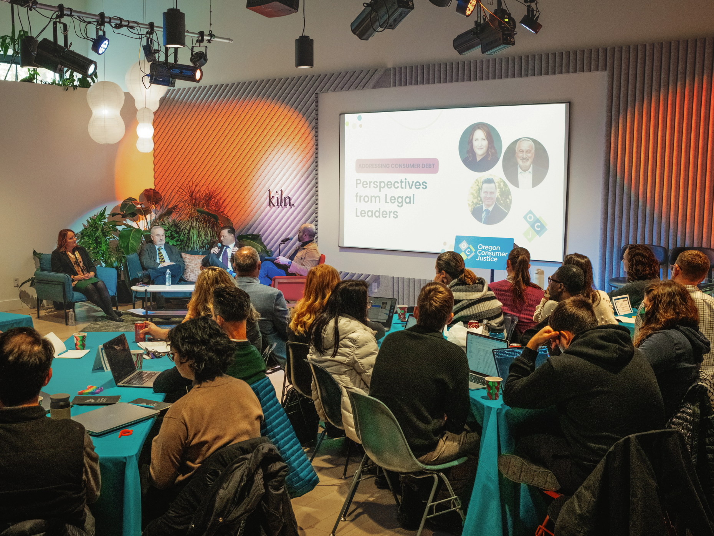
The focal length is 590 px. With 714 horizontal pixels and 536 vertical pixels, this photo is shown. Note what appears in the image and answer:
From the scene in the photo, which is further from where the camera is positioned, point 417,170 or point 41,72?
point 41,72

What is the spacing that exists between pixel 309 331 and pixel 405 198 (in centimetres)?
477

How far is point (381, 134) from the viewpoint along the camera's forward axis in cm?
799

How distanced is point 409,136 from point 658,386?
5649 mm

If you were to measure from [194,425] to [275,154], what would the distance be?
7544 mm

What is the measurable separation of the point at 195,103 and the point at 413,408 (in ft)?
28.4

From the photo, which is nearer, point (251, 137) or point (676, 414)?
point (676, 414)

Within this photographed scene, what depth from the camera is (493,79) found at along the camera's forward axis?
7160mm

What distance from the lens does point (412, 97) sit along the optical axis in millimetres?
7711

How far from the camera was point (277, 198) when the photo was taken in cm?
926

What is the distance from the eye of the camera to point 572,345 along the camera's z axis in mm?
2363

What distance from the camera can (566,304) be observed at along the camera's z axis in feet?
8.15

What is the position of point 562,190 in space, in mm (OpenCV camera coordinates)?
(2420, -908, 6898)

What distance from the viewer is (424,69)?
306 inches

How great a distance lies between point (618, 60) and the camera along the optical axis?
21.6 feet

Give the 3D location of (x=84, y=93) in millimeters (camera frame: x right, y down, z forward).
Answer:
(-4507, -2884, 9695)

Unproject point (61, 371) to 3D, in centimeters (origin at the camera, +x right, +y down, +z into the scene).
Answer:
(-158, 55, 314)

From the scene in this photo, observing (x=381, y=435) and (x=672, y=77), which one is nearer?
(x=381, y=435)

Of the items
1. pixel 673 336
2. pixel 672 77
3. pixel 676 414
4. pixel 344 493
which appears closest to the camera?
pixel 676 414

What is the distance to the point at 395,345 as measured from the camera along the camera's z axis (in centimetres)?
267

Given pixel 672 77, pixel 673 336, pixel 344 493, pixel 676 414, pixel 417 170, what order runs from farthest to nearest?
pixel 417 170 → pixel 672 77 → pixel 344 493 → pixel 673 336 → pixel 676 414

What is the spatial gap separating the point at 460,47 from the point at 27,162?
6796 millimetres

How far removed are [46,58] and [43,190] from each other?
318 centimetres
